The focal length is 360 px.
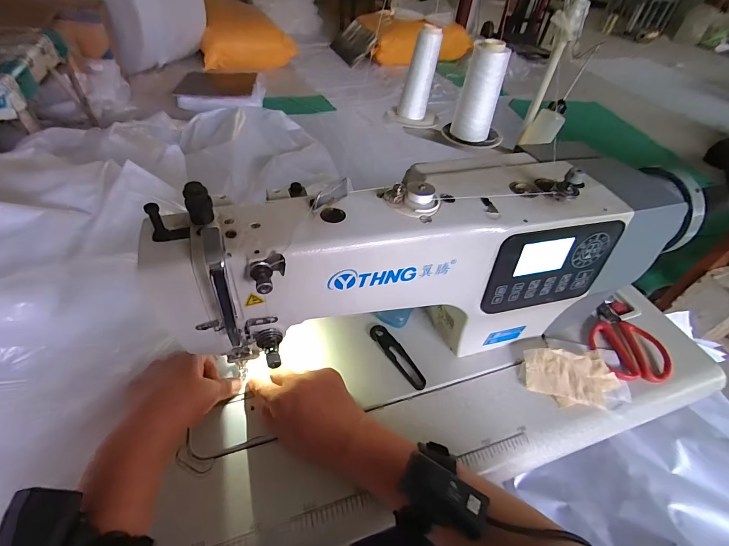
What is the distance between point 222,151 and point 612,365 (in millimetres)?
1260

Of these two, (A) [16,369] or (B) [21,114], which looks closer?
(A) [16,369]

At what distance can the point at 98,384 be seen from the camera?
337 mm

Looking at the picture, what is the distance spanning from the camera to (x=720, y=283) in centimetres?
123.3

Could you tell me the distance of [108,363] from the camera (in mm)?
345

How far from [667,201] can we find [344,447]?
0.46 m

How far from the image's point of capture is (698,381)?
0.52m

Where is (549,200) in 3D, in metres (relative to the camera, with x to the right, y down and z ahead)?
(0.187, -0.074, 0.364)

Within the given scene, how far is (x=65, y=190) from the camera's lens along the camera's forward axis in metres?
0.47

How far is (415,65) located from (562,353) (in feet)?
1.96

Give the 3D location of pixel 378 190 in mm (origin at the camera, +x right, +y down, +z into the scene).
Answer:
(14, -79, 345)

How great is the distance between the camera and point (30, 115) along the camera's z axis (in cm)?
150.6

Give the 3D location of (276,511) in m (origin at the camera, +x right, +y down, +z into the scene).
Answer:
(-0.086, 0.233, 0.351)

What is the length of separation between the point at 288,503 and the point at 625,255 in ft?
1.69

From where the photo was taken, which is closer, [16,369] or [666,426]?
[16,369]

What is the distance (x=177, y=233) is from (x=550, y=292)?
38.4cm

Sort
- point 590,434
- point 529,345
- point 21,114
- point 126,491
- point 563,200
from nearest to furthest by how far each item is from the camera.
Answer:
point 126,491 → point 563,200 → point 590,434 → point 529,345 → point 21,114

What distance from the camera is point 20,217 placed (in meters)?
0.41

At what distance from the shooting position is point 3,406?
293 mm

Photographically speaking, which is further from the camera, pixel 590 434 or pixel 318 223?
pixel 590 434

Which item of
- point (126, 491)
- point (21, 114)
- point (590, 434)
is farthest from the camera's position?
point (21, 114)

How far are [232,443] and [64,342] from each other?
0.617 feet

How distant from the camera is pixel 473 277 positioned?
1.191 feet
